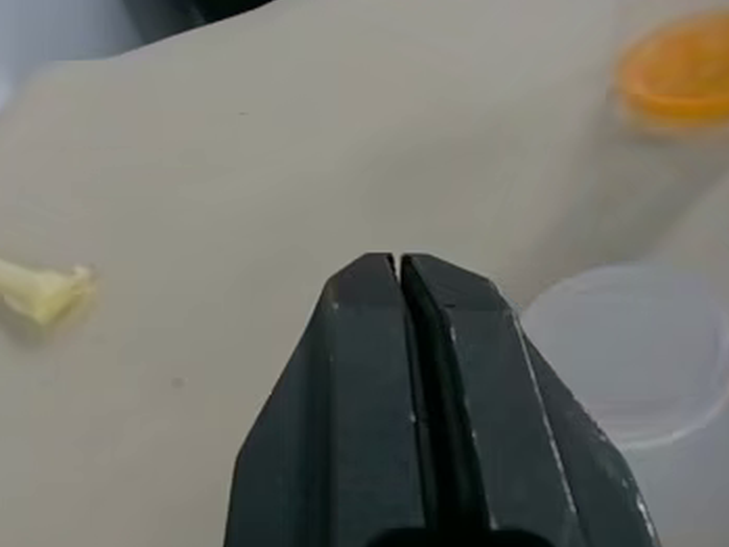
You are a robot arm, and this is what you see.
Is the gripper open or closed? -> Almost fully closed
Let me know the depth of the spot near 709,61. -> 41.5cm
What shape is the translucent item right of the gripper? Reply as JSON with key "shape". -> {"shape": "round"}
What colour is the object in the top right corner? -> The object in the top right corner is orange.
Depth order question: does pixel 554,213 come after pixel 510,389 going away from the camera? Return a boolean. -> true
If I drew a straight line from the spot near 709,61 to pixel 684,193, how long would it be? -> 7.4cm
